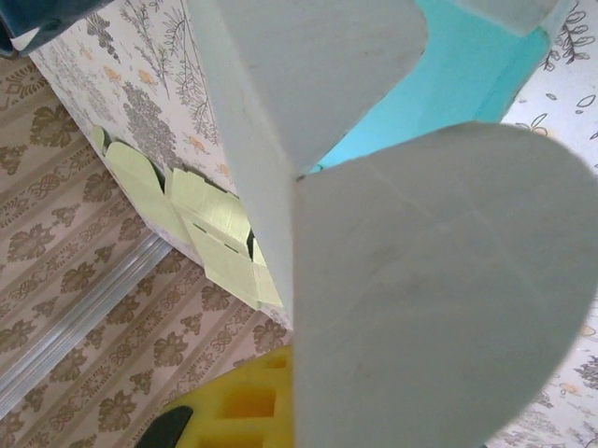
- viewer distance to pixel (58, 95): 46 cm.
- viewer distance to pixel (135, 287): 77 cm.
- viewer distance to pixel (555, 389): 25 cm.
